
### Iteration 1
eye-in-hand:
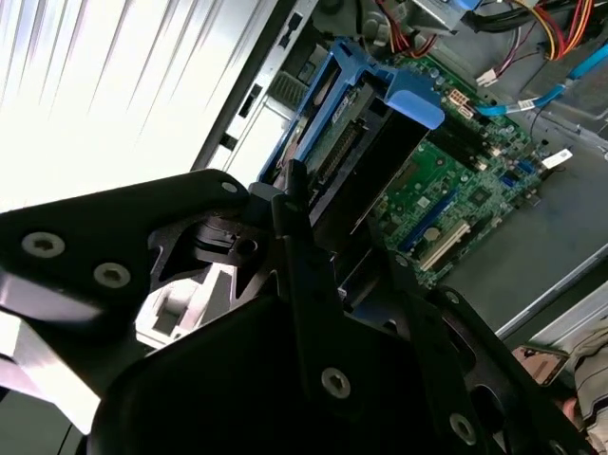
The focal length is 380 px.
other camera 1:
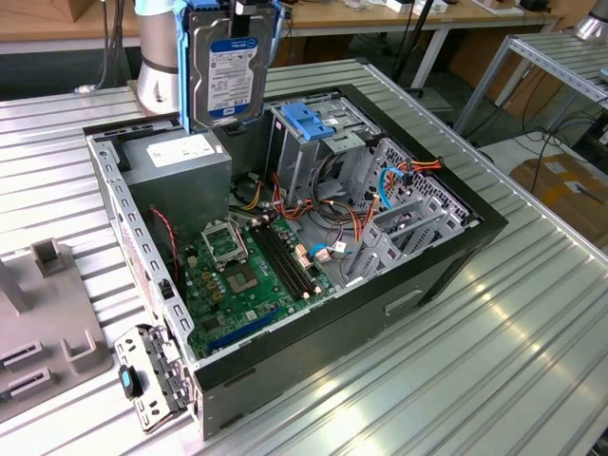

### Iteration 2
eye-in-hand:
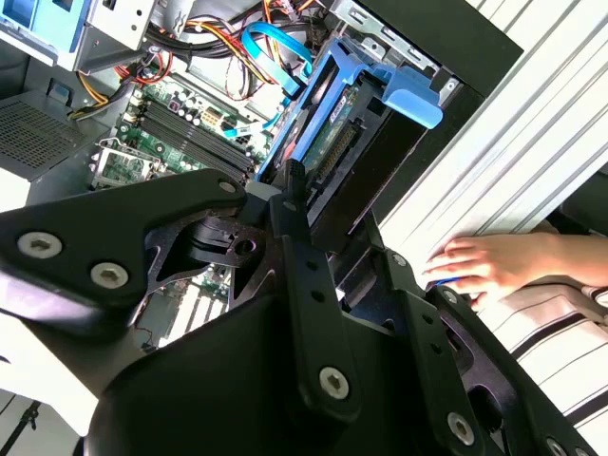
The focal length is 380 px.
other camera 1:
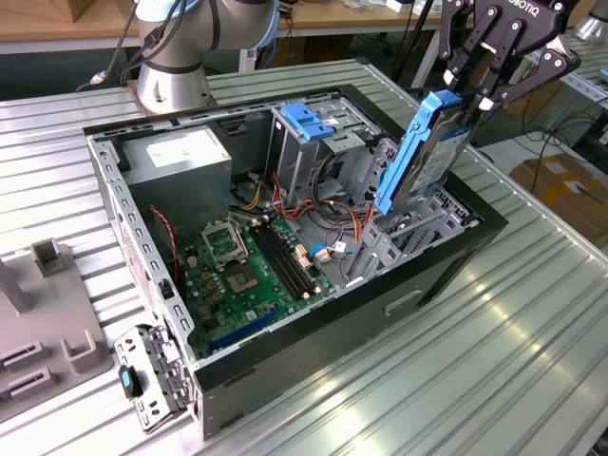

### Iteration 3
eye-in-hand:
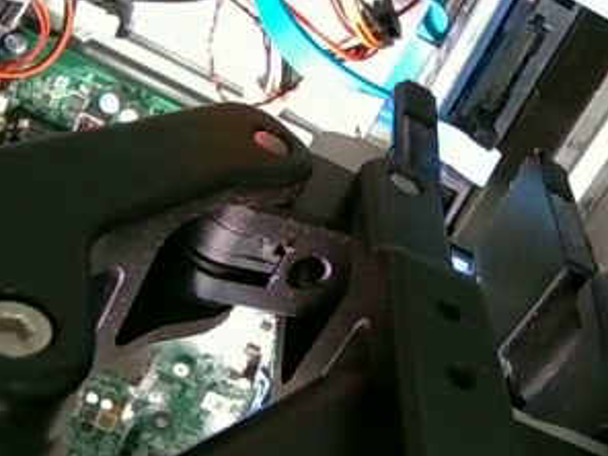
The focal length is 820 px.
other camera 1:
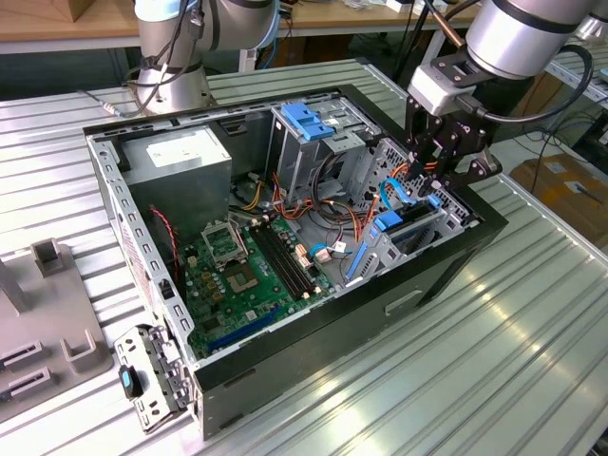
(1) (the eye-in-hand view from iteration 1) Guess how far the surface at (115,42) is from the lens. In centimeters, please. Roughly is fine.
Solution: Somewhere near 25 centimeters.
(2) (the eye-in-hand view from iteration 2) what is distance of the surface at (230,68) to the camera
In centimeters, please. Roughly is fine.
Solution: 40 centimeters.
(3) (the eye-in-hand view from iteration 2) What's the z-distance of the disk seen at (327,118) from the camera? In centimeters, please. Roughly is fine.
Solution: Close to 15 centimeters.
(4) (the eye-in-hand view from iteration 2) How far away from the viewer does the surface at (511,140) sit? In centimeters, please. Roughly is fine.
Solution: 45 centimeters, roughly.
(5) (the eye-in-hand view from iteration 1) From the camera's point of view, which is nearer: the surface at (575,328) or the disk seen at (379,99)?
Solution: Pretty sure it's the disk seen at (379,99).
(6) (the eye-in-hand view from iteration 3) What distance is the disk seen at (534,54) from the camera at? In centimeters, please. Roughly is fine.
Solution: About 17 centimeters from the camera.
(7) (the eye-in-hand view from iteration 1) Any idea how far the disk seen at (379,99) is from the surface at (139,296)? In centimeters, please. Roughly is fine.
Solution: I get 10 centimeters.
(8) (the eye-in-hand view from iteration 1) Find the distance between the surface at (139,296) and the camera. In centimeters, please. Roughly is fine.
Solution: About 7 centimeters from the camera.
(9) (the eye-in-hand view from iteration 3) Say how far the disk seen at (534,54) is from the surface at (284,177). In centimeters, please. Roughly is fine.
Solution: Roughly 9 centimeters in a straight line.
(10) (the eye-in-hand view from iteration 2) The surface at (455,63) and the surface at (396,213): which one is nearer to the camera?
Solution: The surface at (455,63) is nearer the lens.
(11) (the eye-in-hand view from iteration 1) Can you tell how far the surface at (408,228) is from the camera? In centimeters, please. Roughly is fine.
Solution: Estimated at 49 centimeters.
